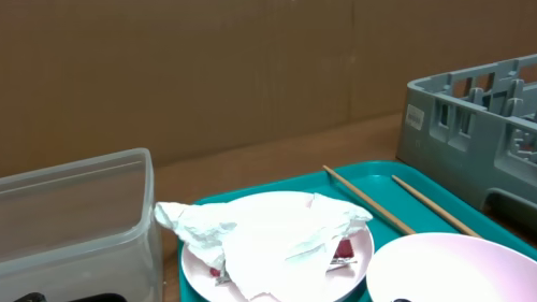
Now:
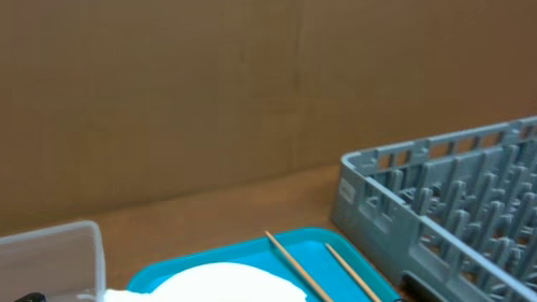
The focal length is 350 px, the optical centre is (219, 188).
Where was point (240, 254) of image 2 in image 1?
[296, 187]
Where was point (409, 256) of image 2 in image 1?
[495, 169]
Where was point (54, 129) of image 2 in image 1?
[111, 80]
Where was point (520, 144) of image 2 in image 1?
out of view
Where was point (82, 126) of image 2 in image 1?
[137, 75]
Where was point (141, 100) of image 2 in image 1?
[192, 46]
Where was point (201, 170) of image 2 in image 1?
[255, 120]
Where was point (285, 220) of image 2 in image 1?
[345, 161]
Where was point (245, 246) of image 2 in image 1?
[301, 181]
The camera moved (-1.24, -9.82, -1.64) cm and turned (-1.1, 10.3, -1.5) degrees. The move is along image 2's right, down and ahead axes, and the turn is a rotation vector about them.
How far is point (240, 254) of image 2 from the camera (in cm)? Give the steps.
Match in image 1: (296, 187)
Lens distortion: small
Without the rotation = (296, 187) rotated by (1.1, -10.3, 1.5) degrees = (232, 182)
Shift in y = 182 - 254 = -72 px
Pixels from centre = 182 - 188 = -6 px
Depth = (focal length * move down - pixels from centre * move ahead) / shift = (350 * (-9.82) - (-6) * (-1.64)) / (-72) = (-3437 - 9.84) / (-72) = -3446.84 / (-72) = 47.9 cm
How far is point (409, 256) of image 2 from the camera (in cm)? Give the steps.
Match in image 1: (495, 169)
Lens distortion: small
Without the rotation = (495, 169) rotated by (1.1, -10.3, 1.5) degrees = (405, 170)
Shift in y = 170 - 256 = -86 px
Pixels from centre = 170 - 188 = -18 px
Depth = (focal length * move down - pixels from centre * move ahead) / shift = (350 * (-9.82) - (-18) * (-1.64)) / (-86) = (-3437 - 29.52) / (-86) = -3466.52 / (-86) = 40.3 cm
